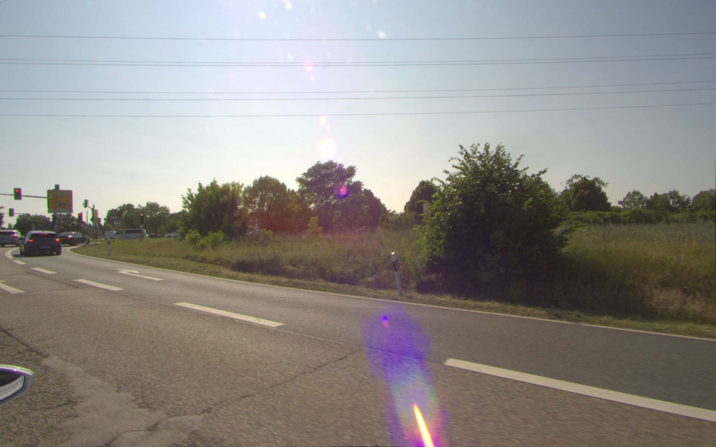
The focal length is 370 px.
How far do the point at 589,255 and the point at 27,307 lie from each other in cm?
1326

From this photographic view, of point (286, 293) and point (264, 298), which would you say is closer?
point (264, 298)

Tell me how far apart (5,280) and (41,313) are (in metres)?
6.54

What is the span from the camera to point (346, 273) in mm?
12476

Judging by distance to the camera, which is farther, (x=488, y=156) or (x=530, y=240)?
(x=488, y=156)

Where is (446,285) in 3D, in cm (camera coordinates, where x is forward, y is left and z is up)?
(1062, -257, -153)

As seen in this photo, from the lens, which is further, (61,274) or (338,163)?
(338,163)

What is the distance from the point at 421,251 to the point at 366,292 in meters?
3.12

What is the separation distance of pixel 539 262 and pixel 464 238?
6.99 feet

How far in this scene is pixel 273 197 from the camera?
47.9 m

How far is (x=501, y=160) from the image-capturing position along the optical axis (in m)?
11.4

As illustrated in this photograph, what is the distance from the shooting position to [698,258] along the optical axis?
31.5 feet

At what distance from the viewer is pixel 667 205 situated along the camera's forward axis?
70741 millimetres

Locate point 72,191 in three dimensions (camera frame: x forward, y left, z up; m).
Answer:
(46.19, 36.09, 4.72)

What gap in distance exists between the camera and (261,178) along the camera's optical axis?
50.7m

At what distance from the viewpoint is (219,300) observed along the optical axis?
26.8 ft

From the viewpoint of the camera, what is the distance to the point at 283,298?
8.69 metres

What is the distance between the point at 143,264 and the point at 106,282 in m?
6.08

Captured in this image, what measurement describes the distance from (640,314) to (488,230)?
3844 millimetres

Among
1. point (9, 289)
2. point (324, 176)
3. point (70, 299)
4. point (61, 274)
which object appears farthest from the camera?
point (324, 176)

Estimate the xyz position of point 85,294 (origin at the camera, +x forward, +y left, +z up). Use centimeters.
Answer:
(874, 652, -146)

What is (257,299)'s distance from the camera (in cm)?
841

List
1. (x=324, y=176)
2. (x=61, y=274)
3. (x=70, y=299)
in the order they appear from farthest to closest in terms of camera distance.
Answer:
(x=324, y=176) > (x=61, y=274) > (x=70, y=299)
